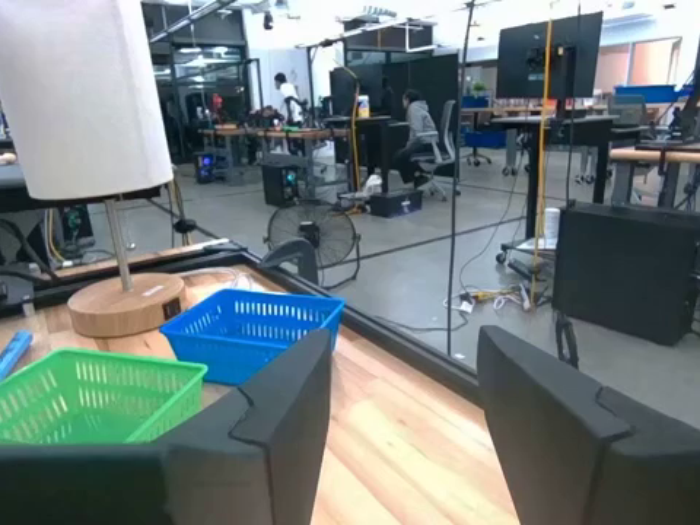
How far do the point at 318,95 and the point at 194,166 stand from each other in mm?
1569

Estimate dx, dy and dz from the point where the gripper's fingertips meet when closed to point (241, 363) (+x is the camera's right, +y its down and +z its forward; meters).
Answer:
(-0.111, 0.072, 0.318)

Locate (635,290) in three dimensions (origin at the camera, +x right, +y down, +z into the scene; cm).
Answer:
(130.2, 13.0, 209.8)

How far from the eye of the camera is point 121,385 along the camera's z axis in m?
0.40

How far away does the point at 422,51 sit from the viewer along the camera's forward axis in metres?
4.73

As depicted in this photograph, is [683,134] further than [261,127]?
No

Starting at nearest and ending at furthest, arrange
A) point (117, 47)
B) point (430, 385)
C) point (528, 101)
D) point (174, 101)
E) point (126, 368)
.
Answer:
point (126, 368)
point (430, 385)
point (117, 47)
point (528, 101)
point (174, 101)

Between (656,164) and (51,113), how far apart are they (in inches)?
99.62

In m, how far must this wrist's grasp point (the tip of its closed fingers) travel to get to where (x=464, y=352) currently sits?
2.15

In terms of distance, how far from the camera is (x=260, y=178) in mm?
5685

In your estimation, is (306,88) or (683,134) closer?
(683,134)

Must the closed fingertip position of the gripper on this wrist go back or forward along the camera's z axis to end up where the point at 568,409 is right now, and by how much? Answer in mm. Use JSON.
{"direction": "back", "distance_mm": 41}

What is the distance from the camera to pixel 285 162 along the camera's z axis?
5.03 meters

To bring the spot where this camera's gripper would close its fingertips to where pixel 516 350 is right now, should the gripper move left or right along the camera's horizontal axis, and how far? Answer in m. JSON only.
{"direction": "right", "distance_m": 0.018}

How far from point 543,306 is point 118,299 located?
2389 millimetres

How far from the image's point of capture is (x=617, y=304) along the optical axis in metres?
2.17

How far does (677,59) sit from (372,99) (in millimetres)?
2801

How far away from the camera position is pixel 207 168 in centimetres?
525.6

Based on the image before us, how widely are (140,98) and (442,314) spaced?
220.6 cm

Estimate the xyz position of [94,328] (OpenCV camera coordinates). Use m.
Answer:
(-0.302, 0.078, 0.562)

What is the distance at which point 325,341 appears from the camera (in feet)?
0.31

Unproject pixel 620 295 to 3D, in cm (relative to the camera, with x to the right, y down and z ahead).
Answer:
(126.5, 15.3, 215.4)

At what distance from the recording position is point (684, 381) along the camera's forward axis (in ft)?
5.89

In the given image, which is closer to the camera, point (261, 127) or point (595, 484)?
point (595, 484)

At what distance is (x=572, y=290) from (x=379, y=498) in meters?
2.31

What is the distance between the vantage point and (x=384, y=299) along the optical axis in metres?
2.79

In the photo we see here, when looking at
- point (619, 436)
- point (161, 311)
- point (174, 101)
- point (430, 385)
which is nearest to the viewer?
point (619, 436)
